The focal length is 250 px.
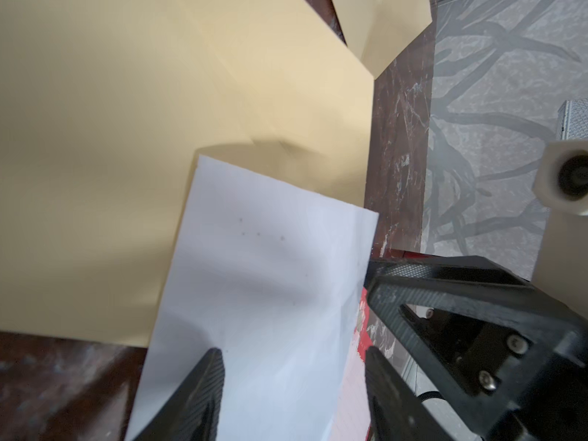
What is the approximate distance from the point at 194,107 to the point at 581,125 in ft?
1.79

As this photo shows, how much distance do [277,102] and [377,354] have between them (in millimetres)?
115

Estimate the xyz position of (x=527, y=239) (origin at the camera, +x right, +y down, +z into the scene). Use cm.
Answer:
(47.4, 3.7, 50.1)

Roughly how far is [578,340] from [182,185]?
6.68 inches

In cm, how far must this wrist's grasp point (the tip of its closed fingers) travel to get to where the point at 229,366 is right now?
3.6

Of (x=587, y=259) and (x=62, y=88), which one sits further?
(x=587, y=259)

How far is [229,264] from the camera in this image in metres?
0.11

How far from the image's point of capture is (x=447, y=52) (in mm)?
544

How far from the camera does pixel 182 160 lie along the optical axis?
0.319ft

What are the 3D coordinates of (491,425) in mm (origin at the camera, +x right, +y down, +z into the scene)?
(90, 88, 113)

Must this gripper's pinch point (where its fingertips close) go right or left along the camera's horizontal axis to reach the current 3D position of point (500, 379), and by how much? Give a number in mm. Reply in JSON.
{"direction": "right", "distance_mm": 93}

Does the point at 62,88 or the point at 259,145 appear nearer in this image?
the point at 62,88

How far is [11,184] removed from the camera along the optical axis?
0.06m

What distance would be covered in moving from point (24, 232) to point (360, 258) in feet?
0.44

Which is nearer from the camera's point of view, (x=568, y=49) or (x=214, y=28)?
(x=214, y=28)

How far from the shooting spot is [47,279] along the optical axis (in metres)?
0.07

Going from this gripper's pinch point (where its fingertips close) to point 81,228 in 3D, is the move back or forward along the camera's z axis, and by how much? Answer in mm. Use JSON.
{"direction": "back", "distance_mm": 21}

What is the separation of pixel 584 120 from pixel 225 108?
0.53 metres

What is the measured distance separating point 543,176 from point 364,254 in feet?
0.32

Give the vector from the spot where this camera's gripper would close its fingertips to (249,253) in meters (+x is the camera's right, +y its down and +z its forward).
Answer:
(-0.021, -0.036, 0.017)

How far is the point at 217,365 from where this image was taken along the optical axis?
90 mm

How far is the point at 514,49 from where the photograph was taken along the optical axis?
483mm

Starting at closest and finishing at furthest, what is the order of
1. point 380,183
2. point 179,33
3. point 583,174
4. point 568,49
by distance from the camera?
point 179,33 < point 583,174 < point 380,183 < point 568,49

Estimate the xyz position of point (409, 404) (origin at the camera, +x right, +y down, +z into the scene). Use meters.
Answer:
(0.031, 0.046, 0.066)

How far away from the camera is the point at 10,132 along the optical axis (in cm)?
6.1

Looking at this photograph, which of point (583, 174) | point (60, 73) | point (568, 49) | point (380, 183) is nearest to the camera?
point (60, 73)

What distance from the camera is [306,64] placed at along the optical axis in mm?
121
